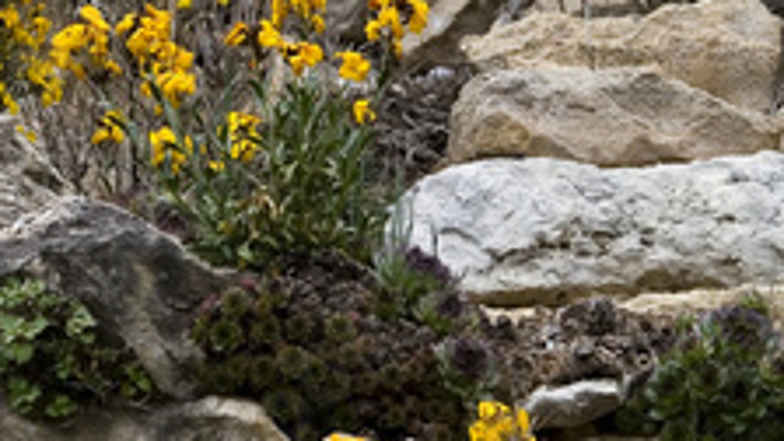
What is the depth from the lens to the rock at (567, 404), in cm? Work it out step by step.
Edge pixels: (522, 409), (625, 392)
Actual span parallel to the image plane ≈ 21.6 cm
Span in pixels = √((625 - 522)² + (409 - 392)²) = 104 px
Focal length ≈ 1950 px
Depth = focal length · actual span / span in pixels = 1950 · 21.6 / 104 = 405.0 cm
